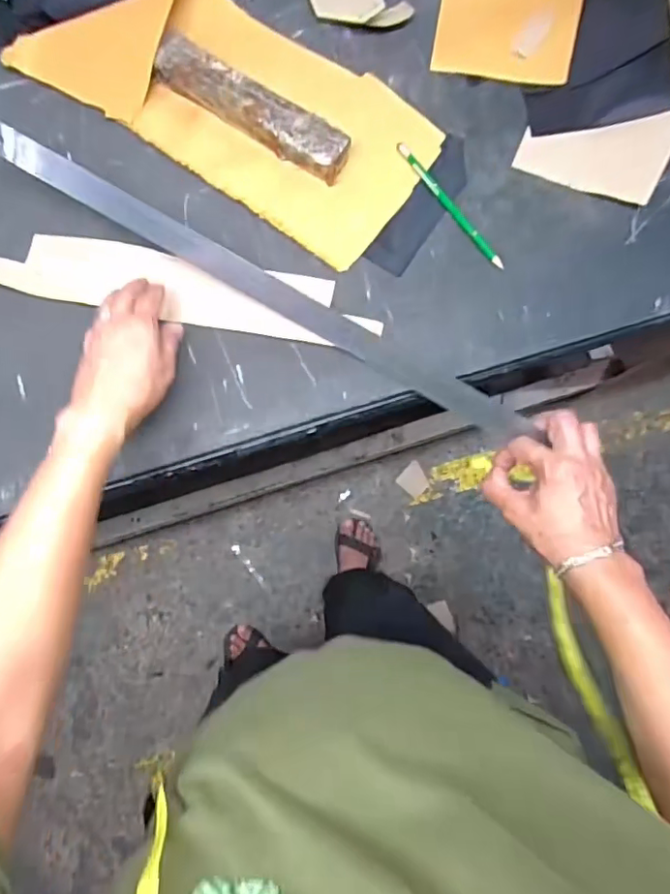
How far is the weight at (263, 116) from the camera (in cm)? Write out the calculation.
Opposite edges: (157, 52), (344, 165)
Actual span parallel to the image plane ≈ 22.5 cm
Span in pixels = √((344 - 157)² + (165 - 52)²) = 218 px
Focal length ≈ 550 px
Distance from the camera = focal length × actual span / span in pixels = 550 × 22.5 / 218 = 56.8 cm
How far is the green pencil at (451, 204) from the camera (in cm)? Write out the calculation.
Opposite edges: (397, 144), (503, 270)
Actual span parallel to the image plane ≈ 16.3 cm
Span in pixels = √((503 - 397)² + (270 - 144)²) = 165 px
Distance from the camera = focal length × actual span / span in pixels = 550 × 16.3 / 165 = 54.3 cm
